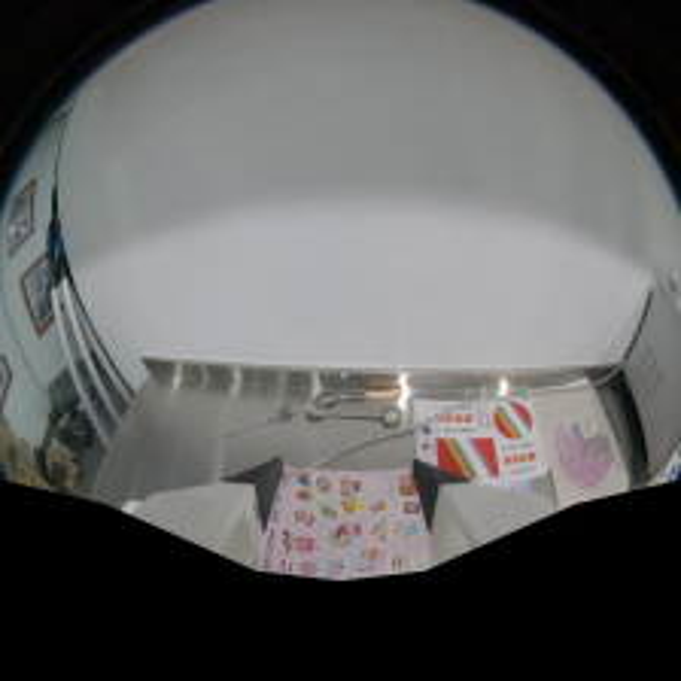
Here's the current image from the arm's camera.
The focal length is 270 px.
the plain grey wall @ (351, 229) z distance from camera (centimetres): 30
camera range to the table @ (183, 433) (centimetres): 39
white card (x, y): (481, 439)
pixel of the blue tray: Not in the image.
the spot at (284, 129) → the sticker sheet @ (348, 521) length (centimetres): 47
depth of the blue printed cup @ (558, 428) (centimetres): Not in frame.
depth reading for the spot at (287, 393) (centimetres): 45
